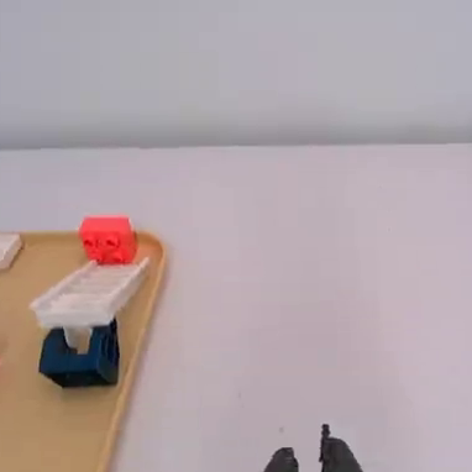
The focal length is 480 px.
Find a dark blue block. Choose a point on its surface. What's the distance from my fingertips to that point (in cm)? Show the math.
Where the fingertips would meet: at (310, 468), depth ≈ 9.5 cm
Dark blue block: at (80, 357), depth ≈ 26.3 cm
Ahead = object depth − fingertip depth = 26.3 − 9.5 = 16.8 cm
Right of the fingertips ≈ -12.5 cm
Down from the fingertips ≈ 0.1 cm
Distance = √(ahead² + right² + down²) = √(16.8² + (-12.5)² + 0.1²) = 20.9 cm
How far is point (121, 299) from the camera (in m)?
0.30
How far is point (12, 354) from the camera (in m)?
0.30
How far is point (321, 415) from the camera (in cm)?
27.4
